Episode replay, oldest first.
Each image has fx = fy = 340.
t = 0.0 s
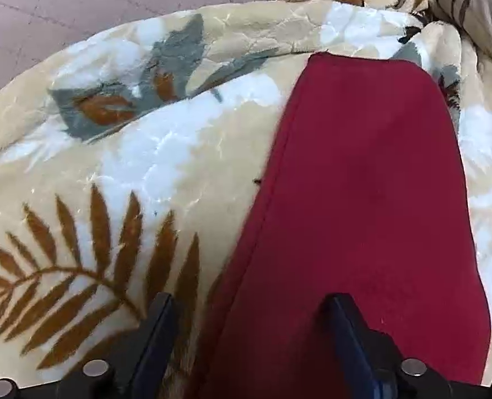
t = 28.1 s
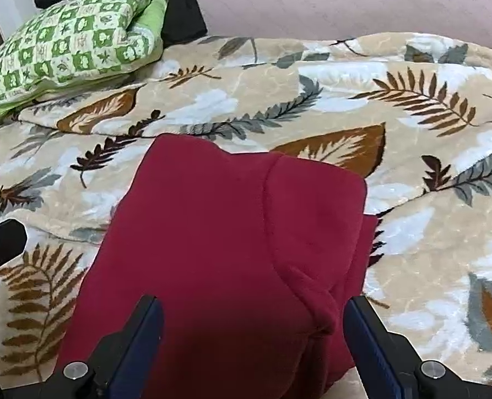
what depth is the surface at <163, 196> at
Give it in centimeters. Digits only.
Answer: 26.6
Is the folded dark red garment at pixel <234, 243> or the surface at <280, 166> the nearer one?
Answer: folded dark red garment at pixel <234, 243>
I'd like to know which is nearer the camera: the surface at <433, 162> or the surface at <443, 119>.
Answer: surface at <433, 162>
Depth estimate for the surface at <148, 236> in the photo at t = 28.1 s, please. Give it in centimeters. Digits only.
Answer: 23.7
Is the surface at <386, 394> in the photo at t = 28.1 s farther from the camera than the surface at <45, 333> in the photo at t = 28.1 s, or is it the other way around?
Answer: surface at <45, 333> in the photo at t = 28.1 s
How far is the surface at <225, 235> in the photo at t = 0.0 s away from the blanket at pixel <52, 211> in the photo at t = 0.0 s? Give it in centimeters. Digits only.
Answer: 9.3
